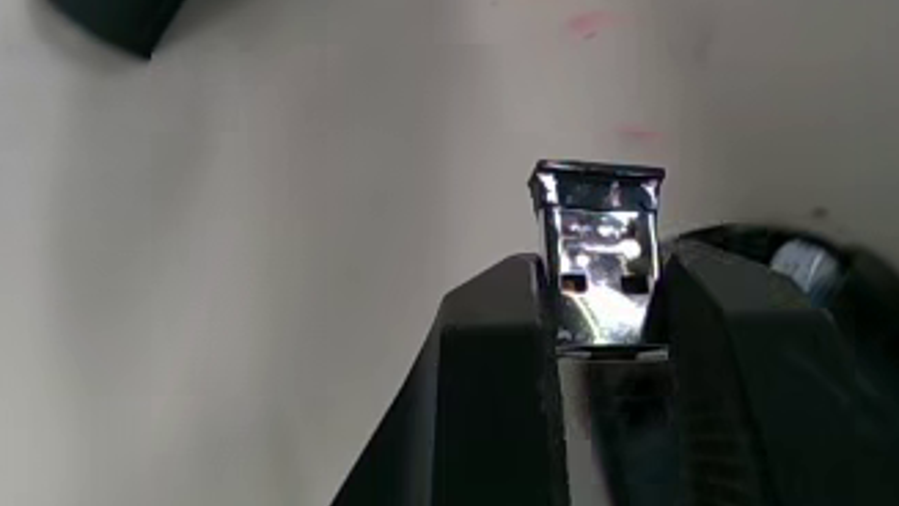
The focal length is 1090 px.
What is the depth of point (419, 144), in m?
0.24
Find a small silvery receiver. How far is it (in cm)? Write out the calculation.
Pixel: (597, 254)
Edge pixels: (588, 348), (598, 164)
Size in pixels = √((598 - 588)² + (348 - 164)²) = 184 px
Actual size ≈ 1.8 cm
Depth = focal length · actual size / size in pixels = 1090 · 1.8 / 184 = 10.7 cm
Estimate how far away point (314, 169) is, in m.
0.24
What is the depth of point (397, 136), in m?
0.24
